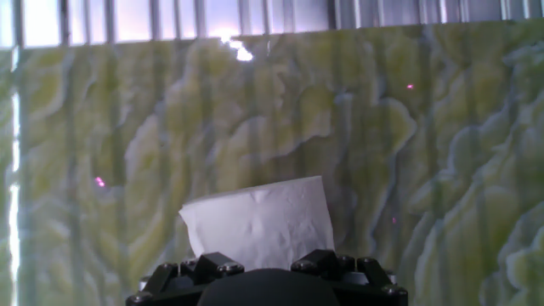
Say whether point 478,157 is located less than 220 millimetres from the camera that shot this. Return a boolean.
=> False
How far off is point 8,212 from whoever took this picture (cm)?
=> 33.3 centimetres.
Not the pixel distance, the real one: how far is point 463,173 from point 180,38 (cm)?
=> 28.3 centimetres.
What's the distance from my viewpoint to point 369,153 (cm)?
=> 34.7 centimetres.
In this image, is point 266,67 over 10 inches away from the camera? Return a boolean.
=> True
